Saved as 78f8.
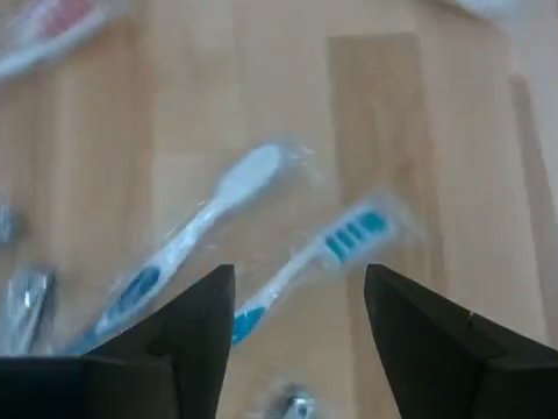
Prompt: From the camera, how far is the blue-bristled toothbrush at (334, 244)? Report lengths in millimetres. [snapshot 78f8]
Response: 174 mm.

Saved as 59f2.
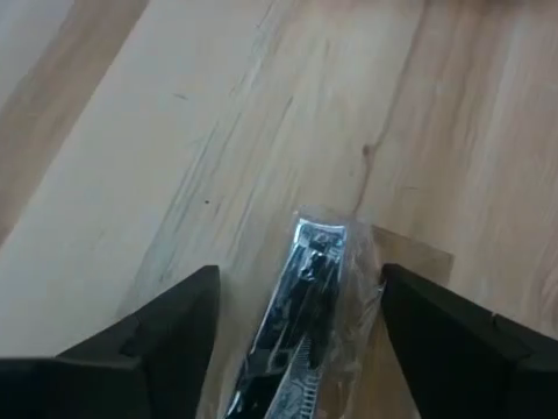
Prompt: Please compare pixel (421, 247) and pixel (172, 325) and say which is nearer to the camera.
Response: Pixel (172, 325).

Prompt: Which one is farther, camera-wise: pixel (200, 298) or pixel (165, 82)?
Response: Pixel (165, 82).

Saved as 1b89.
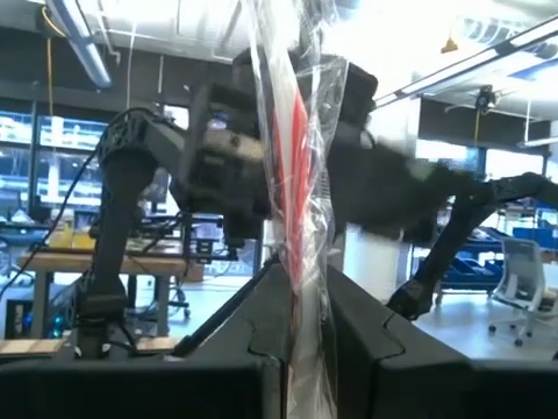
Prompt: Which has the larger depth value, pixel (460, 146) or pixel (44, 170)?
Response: Pixel (460, 146).

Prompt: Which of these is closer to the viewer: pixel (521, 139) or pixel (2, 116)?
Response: Pixel (2, 116).

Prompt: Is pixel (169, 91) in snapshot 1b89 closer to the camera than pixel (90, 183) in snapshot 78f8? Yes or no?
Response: No.

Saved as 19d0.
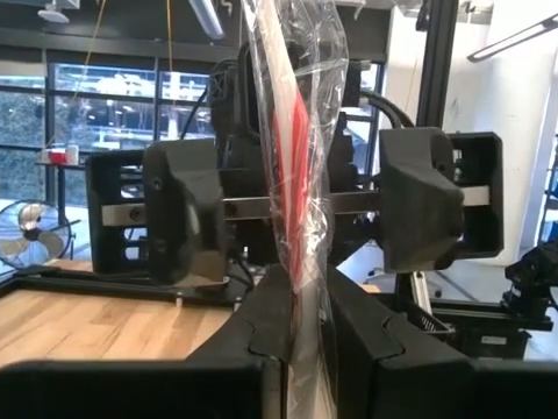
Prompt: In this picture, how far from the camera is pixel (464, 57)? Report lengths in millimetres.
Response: 3841 mm.

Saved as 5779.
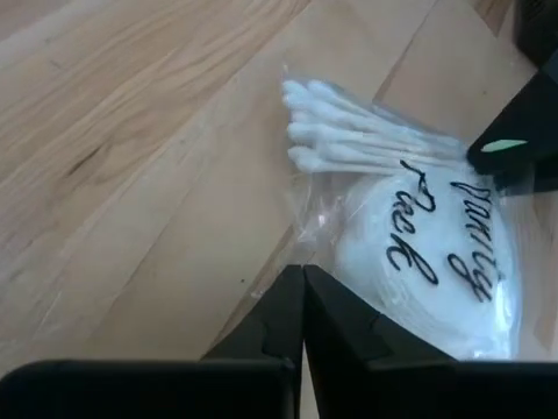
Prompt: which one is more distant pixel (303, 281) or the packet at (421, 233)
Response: The packet at (421, 233).

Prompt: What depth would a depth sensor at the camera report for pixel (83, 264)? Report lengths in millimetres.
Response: 84 mm.

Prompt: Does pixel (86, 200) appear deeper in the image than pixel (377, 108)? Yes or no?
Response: No.

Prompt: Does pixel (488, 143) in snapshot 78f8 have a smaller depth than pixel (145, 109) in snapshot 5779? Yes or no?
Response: No.

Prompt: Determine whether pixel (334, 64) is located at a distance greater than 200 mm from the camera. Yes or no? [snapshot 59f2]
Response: No.

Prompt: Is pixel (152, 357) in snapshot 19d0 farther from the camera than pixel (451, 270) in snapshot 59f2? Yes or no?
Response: Yes.

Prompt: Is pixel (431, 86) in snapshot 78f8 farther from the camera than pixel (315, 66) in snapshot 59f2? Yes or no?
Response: Yes.

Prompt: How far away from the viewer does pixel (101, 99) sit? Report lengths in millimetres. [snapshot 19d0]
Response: 4338 mm.

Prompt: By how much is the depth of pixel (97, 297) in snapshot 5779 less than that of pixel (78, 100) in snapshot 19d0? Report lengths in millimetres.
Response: 4261 mm.

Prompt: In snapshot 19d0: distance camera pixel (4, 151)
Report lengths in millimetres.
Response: 4416 mm.

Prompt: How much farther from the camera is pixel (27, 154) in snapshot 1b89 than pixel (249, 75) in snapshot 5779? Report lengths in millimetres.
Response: 3859 mm.

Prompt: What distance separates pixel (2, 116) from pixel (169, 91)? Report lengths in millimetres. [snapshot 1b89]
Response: 1760 mm.

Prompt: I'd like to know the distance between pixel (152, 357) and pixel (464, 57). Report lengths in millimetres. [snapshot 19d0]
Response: 4281 mm.

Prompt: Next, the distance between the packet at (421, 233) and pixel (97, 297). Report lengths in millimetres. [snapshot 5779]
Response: 91 mm.

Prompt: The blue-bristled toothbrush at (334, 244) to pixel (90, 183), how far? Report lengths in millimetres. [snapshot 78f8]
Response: 118 mm.

